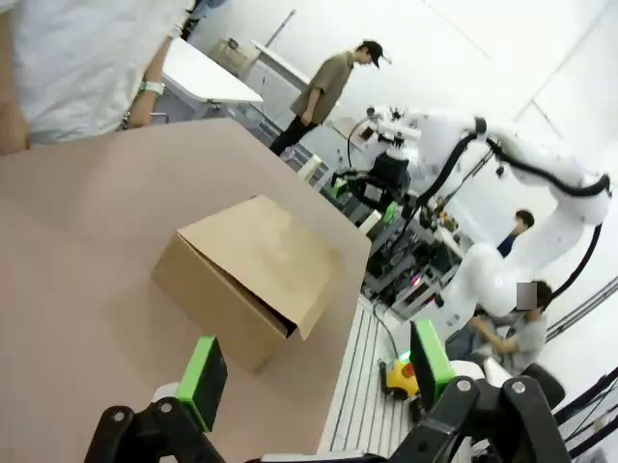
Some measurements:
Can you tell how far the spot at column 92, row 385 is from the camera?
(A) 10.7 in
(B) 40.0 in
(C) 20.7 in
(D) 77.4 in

(A) 10.7 in

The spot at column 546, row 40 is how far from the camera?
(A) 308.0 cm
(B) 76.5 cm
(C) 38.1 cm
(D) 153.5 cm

(A) 308.0 cm

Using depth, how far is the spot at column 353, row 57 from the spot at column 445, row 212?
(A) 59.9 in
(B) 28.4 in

(A) 59.9 in

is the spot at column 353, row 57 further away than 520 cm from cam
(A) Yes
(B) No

(B) No

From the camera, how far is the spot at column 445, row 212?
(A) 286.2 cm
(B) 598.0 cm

(A) 286.2 cm

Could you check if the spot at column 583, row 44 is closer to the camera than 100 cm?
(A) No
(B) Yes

(A) No

